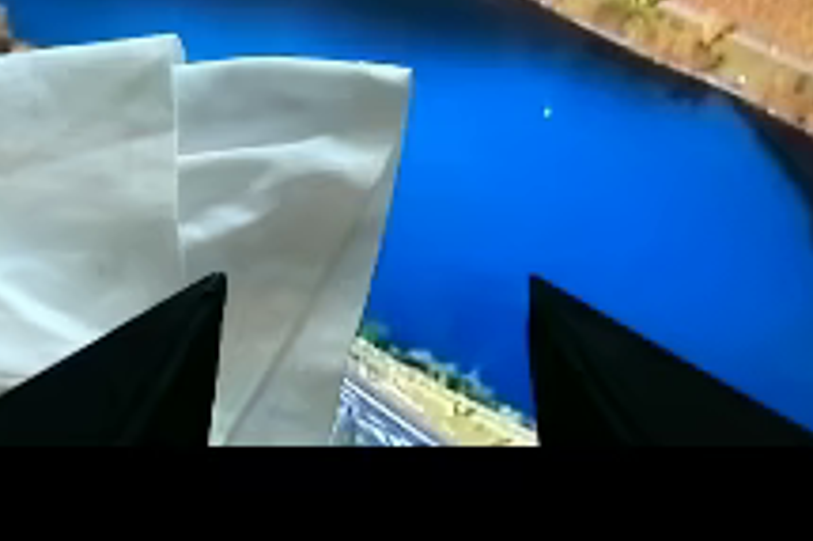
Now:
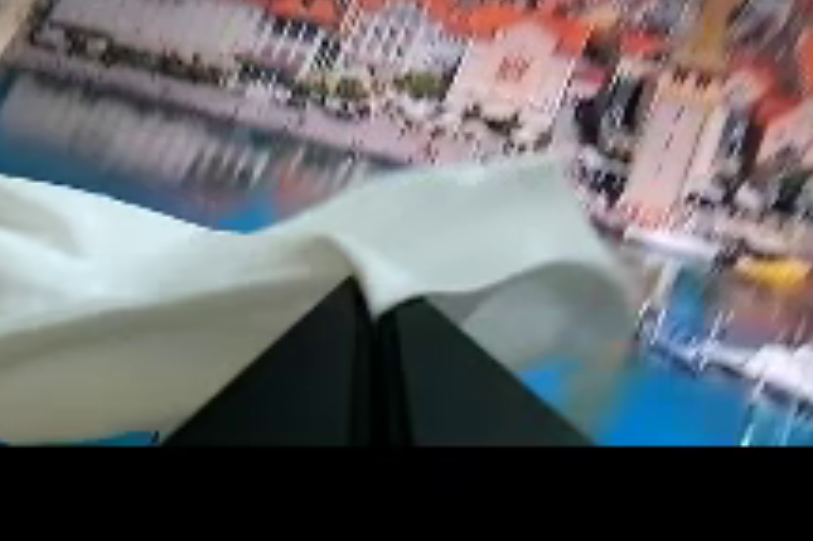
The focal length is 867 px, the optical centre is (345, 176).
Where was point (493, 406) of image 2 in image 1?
on the gripper
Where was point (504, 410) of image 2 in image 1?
on the gripper
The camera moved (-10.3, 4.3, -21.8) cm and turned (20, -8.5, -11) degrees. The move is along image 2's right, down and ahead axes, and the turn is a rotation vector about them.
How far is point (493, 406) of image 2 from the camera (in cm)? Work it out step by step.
Match in image 1: it moves with the camera, so can't triangulate
Depth ≈ 13.8 cm
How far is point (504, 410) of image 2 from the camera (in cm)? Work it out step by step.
Match in image 1: it moves with the camera, so can't triangulate
Depth ≈ 13.7 cm
